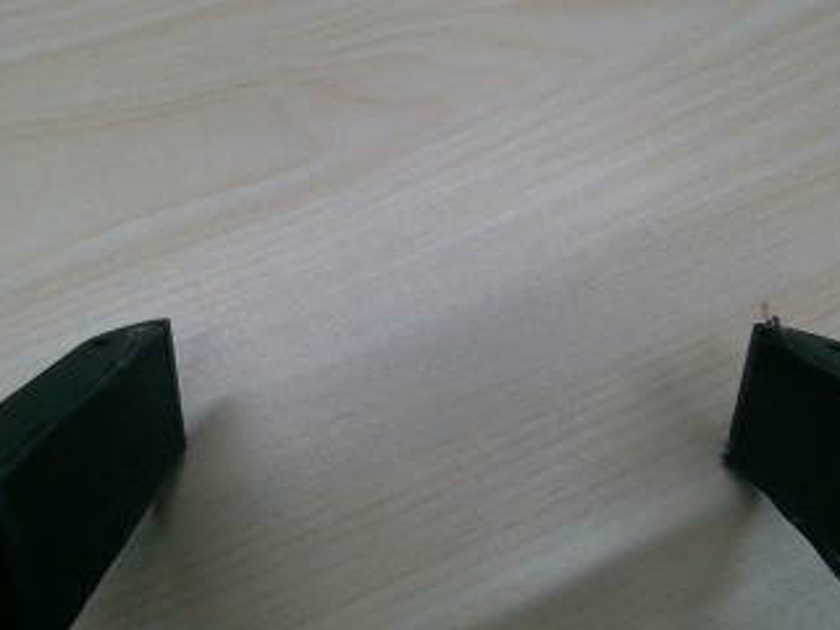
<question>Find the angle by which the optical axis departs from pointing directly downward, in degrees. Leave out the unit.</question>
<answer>26</answer>
